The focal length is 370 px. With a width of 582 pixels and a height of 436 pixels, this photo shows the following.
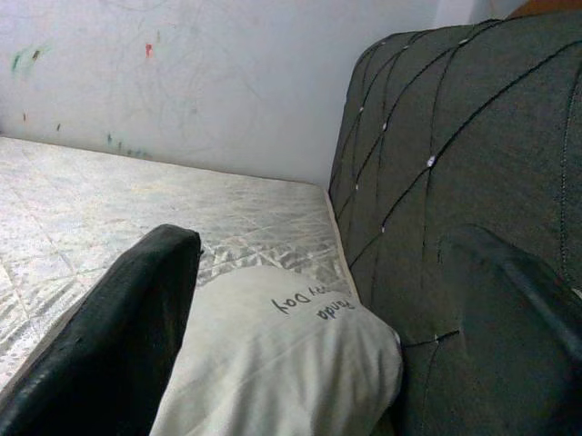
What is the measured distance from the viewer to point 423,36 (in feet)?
2.305

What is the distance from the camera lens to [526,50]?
1.238 feet

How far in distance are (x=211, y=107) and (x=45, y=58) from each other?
1.789 feet

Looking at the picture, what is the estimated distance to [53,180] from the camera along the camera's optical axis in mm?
1024

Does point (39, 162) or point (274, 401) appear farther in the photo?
point (39, 162)

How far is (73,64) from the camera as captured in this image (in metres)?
1.191

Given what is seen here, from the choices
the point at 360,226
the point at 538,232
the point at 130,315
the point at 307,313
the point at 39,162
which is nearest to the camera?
the point at 130,315

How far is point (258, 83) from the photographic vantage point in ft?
3.914

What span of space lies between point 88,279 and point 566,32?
764mm

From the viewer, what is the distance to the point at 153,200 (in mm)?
1010

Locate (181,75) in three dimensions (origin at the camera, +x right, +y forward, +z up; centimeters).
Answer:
(-35.8, 119.4, 44.3)

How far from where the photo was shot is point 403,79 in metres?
0.684

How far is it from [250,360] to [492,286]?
32.5cm

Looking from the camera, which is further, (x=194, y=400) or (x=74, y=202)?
(x=74, y=202)

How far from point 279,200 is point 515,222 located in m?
0.847

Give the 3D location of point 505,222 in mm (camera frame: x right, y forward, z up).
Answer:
(194, 338, -9)

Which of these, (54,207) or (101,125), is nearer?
(54,207)

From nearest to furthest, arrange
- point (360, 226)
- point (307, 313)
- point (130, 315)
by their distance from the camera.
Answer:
point (130, 315)
point (307, 313)
point (360, 226)

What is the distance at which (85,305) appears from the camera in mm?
63

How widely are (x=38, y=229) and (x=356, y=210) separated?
0.698 m

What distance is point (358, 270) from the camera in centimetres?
75.8

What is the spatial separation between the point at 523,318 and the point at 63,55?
4.769ft

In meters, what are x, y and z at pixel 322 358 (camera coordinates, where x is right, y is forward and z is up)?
(0.032, 0.402, -0.157)
